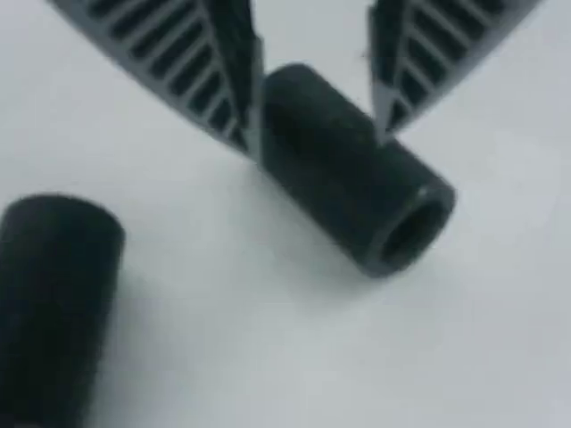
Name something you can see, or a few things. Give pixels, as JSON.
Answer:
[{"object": "sleeve", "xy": [353, 169]}]

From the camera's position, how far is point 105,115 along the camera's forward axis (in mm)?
159
